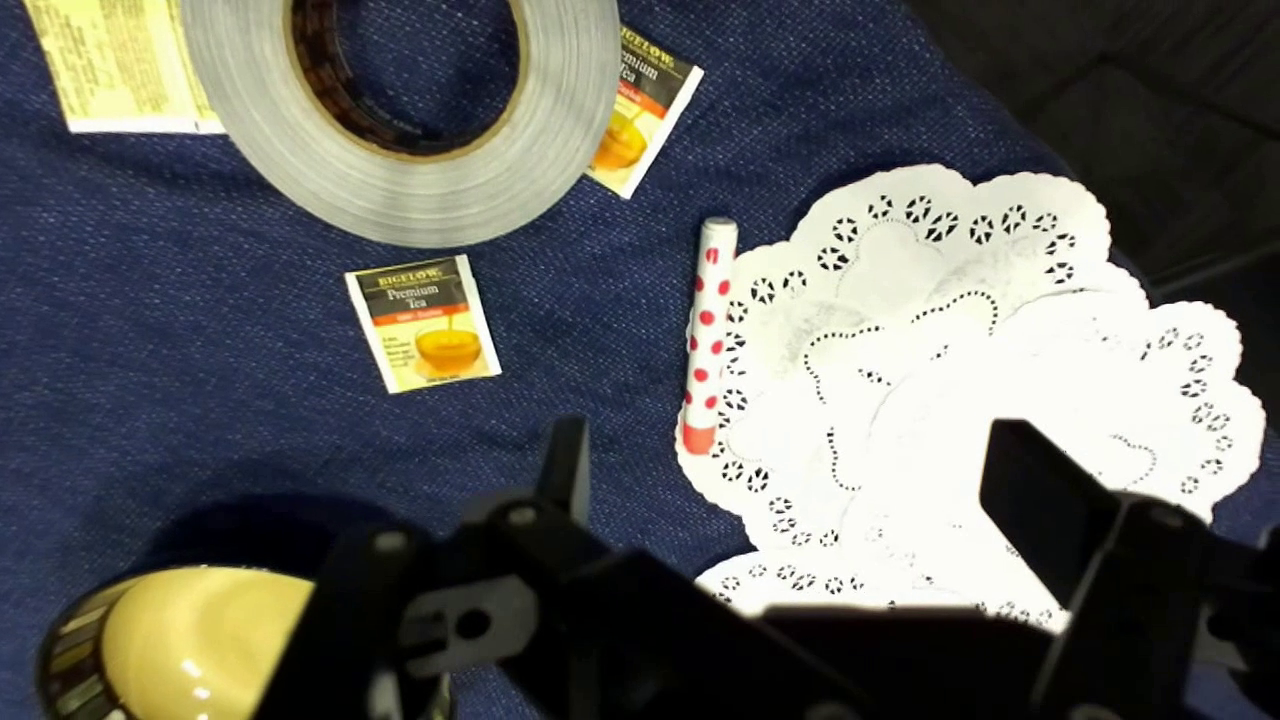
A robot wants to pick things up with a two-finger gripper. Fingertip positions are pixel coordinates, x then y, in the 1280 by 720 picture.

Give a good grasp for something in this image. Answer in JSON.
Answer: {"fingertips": [[665, 340], [741, 340]]}

